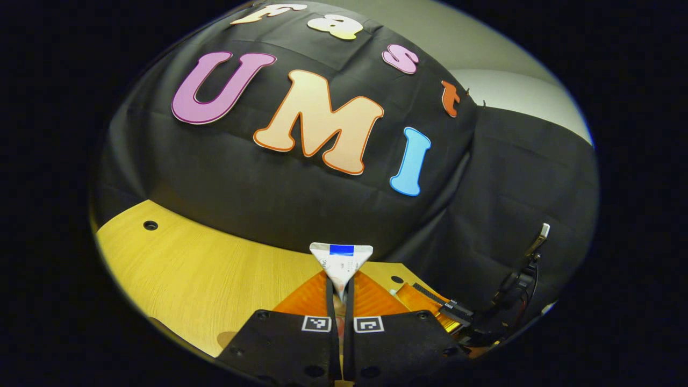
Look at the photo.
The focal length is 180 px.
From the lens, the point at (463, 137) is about 26 inches away.
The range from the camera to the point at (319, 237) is 21 inches.
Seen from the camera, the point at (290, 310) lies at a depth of 3 inches.
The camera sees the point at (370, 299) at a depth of 4 inches.
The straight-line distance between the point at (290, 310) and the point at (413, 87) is 30 inches.
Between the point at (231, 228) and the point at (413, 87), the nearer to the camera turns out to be the point at (231, 228).
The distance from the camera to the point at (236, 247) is 15 inches.
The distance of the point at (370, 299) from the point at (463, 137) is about 36 inches.
